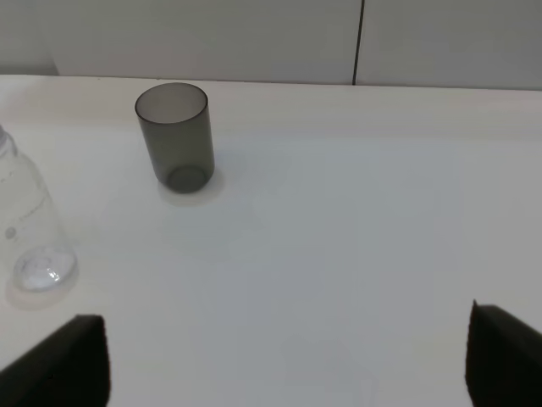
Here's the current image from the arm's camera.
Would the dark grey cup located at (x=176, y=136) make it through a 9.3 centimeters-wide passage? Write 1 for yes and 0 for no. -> 1
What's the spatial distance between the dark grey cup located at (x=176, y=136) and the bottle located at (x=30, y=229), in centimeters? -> Looks like 14.2 centimeters.
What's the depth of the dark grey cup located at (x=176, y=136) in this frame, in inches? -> Looks like 18.2 inches.
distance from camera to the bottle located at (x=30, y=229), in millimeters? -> The camera is 404 millimeters from the bottle located at (x=30, y=229).
